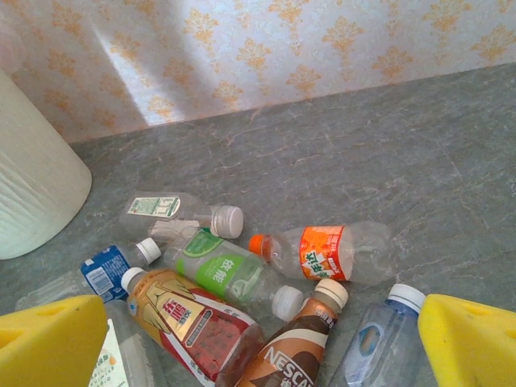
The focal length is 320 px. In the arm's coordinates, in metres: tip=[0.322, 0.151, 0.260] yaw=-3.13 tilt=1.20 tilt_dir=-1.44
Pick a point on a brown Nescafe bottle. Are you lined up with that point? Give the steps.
Brown Nescafe bottle: pixel (290, 351)
Where the gripper would land, going straight down: below the picture
Gap right in the picture ≈ -0.034 m
Gap up in the picture ≈ 0.037 m
Picture right, in the arm's axes = (cos(yaw), sin(yaw)) = (cos(-3.13), sin(-3.13)) = (-1.000, -0.012)
Picture up, in the arm's axes = (-sin(yaw), cos(yaw)) = (0.012, -1.000)
Move = gap right · picture right + gap up · picture up = -0.034 · (-1.000, -0.012) + 0.037 · (0.012, -1.000) = (0.034, -0.037) m
Target = tip + move = (0.322, 0.151) + (0.034, -0.037) = (0.356, 0.114) m
Length of the move = √(0.034² + (-0.037)²) = 0.050 m
Lined up (within 0.02 m)? 0.050 ≥ 0.02, so no
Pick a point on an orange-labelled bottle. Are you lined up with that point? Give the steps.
Orange-labelled bottle: pixel (326, 251)
Where the gripper would land, going straight down: below the picture
Gap right in the picture ≈ 0.008 m
Gap up in the picture ≈ 0.122 m
Picture right, in the arm's axes = (cos(yaw), sin(yaw)) = (cos(-3.13), sin(-3.13)) = (-1.000, -0.012)
Picture up, in the arm's axes = (-sin(yaw), cos(yaw)) = (0.012, -1.000)
Move = gap right · picture right + gap up · picture up = 0.008 · (-1.000, -0.012) + 0.122 · (0.012, -1.000) = (-0.007, -0.122) m
Target = tip + move = (0.322, 0.151) + (-0.007, -0.122) = (0.315, 0.029) m
Length of the move = √((-0.007)² + (-0.122)²) = 0.122 m
Lined up (within 0.02 m)? 0.122 ≥ 0.02, so no
